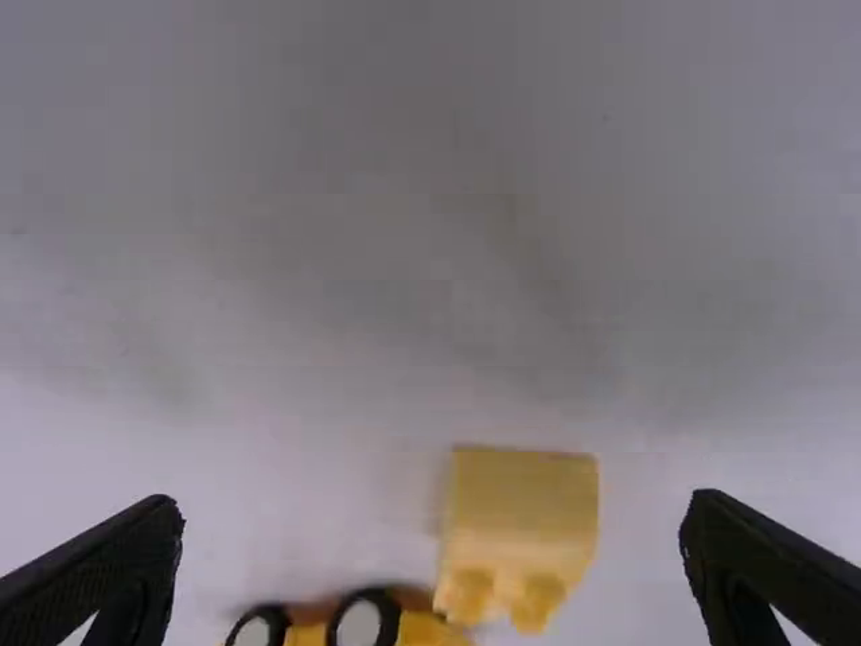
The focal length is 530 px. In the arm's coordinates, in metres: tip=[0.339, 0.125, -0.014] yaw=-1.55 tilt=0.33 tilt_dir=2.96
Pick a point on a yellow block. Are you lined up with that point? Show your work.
Yellow block: pixel (521, 526)
Going straight down, the gripper lands at: (443, 411)
Offset right in the picture ≈ 0.018 m
Offset up in the picture ≈ -0.017 m
Picture right, in the arm's axes = (cos(yaw), sin(yaw)) = (cos(-1.55), sin(-1.55)) = (0.021, -1.000)
Picture up, in the arm's axes = (-sin(yaw), cos(yaw)) = (1.000, 0.021)
Move = offset right × picture right + offset up × picture up = 0.018 × (0.021, -1.000) + (-0.017) × (1.000, 0.021) = (-0.017, -0.018) m
Goal = tip + move = (0.339, 0.125) + (-0.017, -0.018) = (0.322, 0.107) m
Length of the move = √((-0.017)² + (-0.018)²) = 0.025 m
Lined up (within 0.02 m)? 0.025 ≥ 0.02, so no
